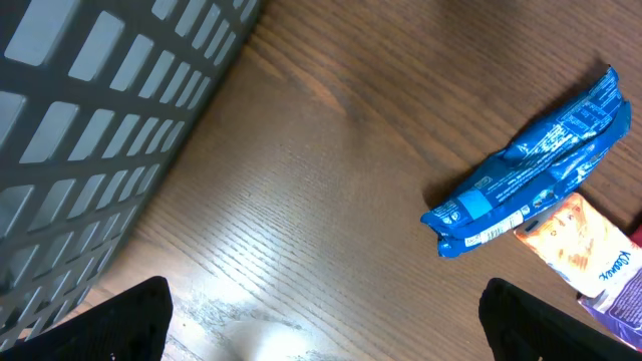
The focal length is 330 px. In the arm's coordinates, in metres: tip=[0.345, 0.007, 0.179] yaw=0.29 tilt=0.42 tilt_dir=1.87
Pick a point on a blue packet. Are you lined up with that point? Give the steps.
Blue packet: at (527, 176)
Spot straight below the gripper: (322, 210)
Gap right in the picture ≈ 0.161 m
Gap up in the picture ≈ 0.032 m
Picture right, in the arm's axes = (cos(yaw), sin(yaw)) = (cos(0.29), sin(0.29)) = (0.958, 0.286)
Picture up, in the arm's axes = (-sin(yaw), cos(yaw)) = (-0.286, 0.958)
Move = gap right × picture right + gap up × picture up = 0.161 × (0.958, 0.286) + 0.032 × (-0.286, 0.958) = (0.145, 0.077) m
Goal = tip + move = (0.345, 0.007) + (0.145, 0.077) = (0.490, 0.084) m
Distance to move = √(0.145² + 0.077²) = 0.164 m
Lined up (within 0.02 m)? 0.164 ≥ 0.02, so no
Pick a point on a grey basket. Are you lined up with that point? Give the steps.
Grey basket: at (114, 64)
Spot straight below the gripper: (322, 210)
Gap right in the picture ≈ -0.085 m
Gap up in the picture ≈ 0.079 m
Picture right, in the arm's axes = (cos(yaw), sin(yaw)) = (cos(0.29), sin(0.29)) = (0.958, 0.286)
Picture up, in the arm's axes = (-sin(yaw), cos(yaw)) = (-0.286, 0.958)
Move = gap right × picture right + gap up × picture up = -0.085 × (0.958, 0.286) + 0.079 × (-0.286, 0.958) = (-0.104, 0.051) m
Goal = tip + move = (0.345, 0.007) + (-0.104, 0.051) = (0.241, 0.058) m
Distance to move = √((-0.104)² + 0.051²) = 0.116 m
Lined up (within 0.02 m)? 0.116 ≥ 0.02, so no
